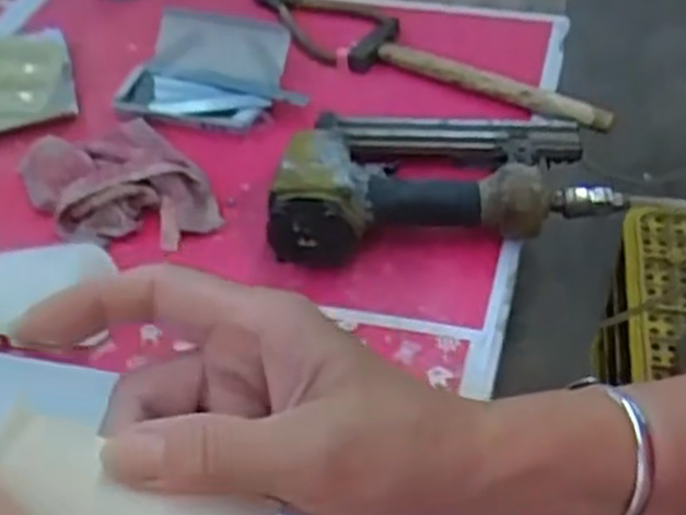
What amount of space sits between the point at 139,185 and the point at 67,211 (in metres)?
0.06

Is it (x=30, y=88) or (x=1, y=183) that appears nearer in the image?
(x=1, y=183)

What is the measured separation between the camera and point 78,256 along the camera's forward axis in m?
0.60

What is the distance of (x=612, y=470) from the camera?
11.98 inches

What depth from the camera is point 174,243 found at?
66.0cm

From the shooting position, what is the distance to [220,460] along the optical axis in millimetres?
255

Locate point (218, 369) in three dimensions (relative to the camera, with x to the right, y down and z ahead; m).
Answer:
(-0.040, 0.037, 0.288)

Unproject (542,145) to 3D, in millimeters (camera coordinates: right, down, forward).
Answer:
(159, -89, 678)

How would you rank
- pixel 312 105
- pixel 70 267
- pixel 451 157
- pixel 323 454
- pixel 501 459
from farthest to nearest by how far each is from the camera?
pixel 312 105, pixel 451 157, pixel 70 267, pixel 501 459, pixel 323 454

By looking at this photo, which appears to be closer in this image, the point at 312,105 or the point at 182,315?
the point at 182,315

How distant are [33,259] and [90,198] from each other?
9.3cm

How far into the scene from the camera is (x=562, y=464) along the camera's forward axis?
0.29m

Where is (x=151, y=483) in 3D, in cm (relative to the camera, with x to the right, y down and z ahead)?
(-5.6, 6.8, 26.2)

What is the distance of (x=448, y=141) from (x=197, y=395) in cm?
44.2

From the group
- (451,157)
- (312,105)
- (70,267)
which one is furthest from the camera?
(312,105)

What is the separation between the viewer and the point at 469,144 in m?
0.69

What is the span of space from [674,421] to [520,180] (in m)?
0.30

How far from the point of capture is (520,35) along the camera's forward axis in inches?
34.81

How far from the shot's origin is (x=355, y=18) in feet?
2.84

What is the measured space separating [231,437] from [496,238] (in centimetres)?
39.7

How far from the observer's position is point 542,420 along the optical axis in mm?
299

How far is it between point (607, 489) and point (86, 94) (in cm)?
65.8

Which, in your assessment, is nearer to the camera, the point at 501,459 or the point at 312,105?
the point at 501,459
